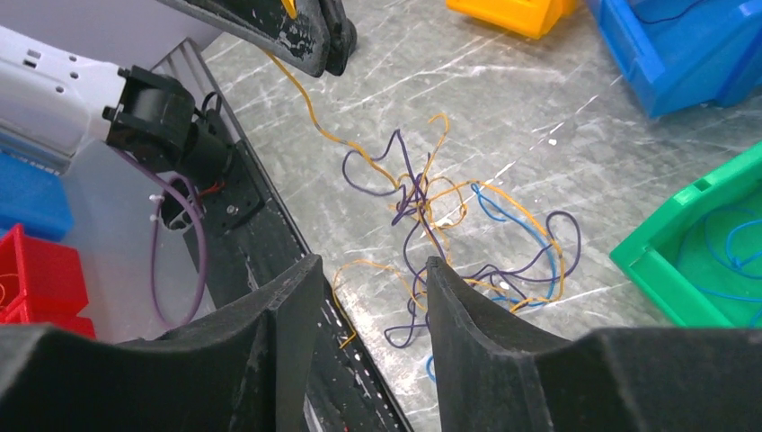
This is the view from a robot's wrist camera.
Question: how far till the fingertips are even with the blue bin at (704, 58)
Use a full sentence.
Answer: The blue bin at (704, 58) lies ahead of the gripper tips, along the gripper axis, by 165 mm.

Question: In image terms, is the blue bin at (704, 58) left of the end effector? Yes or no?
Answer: no

